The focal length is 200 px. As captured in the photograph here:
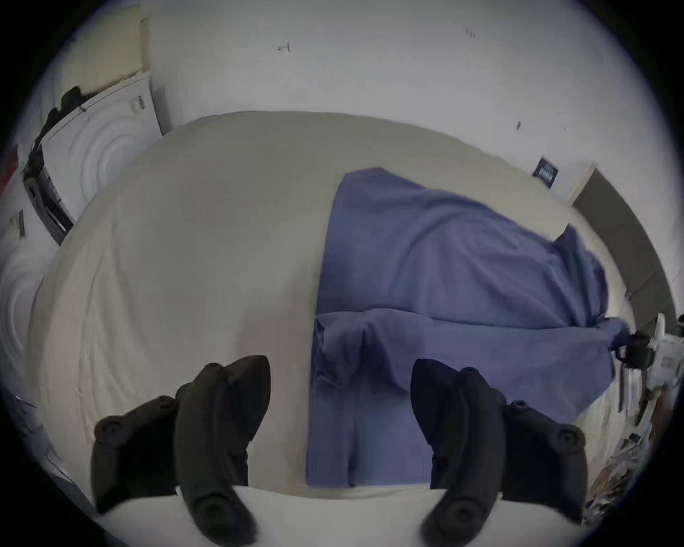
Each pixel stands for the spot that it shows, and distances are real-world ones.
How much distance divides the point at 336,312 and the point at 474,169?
1.756 ft

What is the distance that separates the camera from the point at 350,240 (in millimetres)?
213

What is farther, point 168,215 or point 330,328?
point 168,215

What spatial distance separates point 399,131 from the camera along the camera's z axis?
0.50m

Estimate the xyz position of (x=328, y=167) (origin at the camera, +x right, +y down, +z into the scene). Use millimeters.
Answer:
(-23, -179, 308)

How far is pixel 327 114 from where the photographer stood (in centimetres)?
56.4

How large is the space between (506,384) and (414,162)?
1.348ft

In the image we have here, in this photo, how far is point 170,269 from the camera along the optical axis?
179 mm

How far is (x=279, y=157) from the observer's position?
32.0cm

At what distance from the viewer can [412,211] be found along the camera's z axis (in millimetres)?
261

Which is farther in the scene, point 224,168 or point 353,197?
point 224,168

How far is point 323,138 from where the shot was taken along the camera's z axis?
1.289 feet

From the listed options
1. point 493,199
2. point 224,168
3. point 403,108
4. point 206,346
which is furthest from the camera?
point 403,108

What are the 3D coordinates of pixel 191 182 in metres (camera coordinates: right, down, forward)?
(-0.270, -0.165, 0.271)

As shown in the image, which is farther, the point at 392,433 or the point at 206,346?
the point at 206,346

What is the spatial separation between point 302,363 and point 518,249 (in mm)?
349

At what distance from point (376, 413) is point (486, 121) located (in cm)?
102.7

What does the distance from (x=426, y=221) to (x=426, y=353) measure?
175 millimetres

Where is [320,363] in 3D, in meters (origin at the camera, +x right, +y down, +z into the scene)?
(-0.017, 0.070, 0.149)

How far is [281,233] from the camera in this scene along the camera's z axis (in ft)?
0.71

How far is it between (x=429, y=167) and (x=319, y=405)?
443 mm

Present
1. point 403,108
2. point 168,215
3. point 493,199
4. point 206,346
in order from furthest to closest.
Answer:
point 403,108 → point 493,199 → point 168,215 → point 206,346

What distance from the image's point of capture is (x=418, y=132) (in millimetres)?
535
